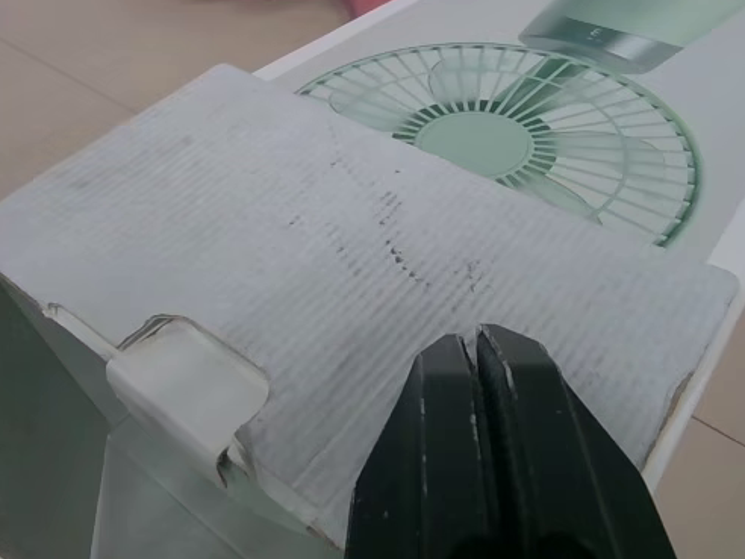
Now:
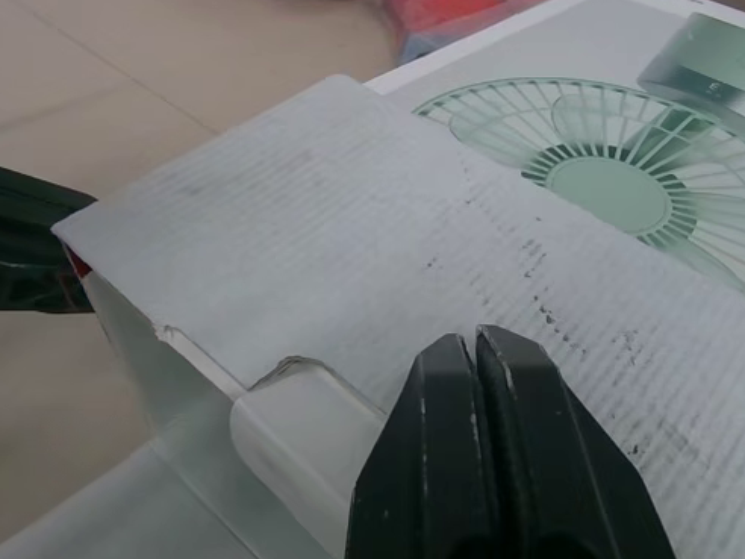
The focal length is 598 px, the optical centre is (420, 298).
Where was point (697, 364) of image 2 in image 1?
[531, 284]
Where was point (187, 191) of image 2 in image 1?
[75, 185]
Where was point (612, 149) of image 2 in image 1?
[483, 102]
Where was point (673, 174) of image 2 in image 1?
[539, 118]
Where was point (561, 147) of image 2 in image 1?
[433, 107]
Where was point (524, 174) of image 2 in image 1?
[395, 136]
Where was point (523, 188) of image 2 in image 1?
[388, 147]
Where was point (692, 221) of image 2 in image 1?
[552, 159]
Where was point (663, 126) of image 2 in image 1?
[538, 75]
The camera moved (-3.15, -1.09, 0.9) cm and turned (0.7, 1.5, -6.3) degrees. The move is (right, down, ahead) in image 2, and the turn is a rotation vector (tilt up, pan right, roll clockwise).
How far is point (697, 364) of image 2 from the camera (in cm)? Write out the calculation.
Match in image 1: (531, 284)
Lens distortion: small
With the camera's turn undone = (531, 284) rotated by (-0.7, -1.5, 6.3) degrees = (515, 303)
Parallax in x = 515 - 697 = -182 px
Pixels from centre = 515 - 420 = 95 px
Depth = (focal length · move right - pixels from centre · move ahead) / parallax = (598 · (-3.15) - 95 · 0.9) / (-182) = (-1883.7 - 85.5) / (-182) = -1969.2 / (-182) = 10.8 cm
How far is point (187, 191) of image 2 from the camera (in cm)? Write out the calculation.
Match in image 1: (75, 185)
Lens distortion: small
With the camera's turn undone = (75, 185) rotated by (-0.7, -1.5, 6.3) degrees = (69, 152)
Parallax in x = 69 - 187 = -118 px
Pixels from centre = 69 - 420 = -351 px
Depth = (focal length · move right - pixels from centre · move ahead) / parallax = (598 · (-3.15) - (-351) · 0.9) / (-118) = (-1883.7 - (-315.9)) / (-118) = -1567.8 / (-118) = 13.3 cm
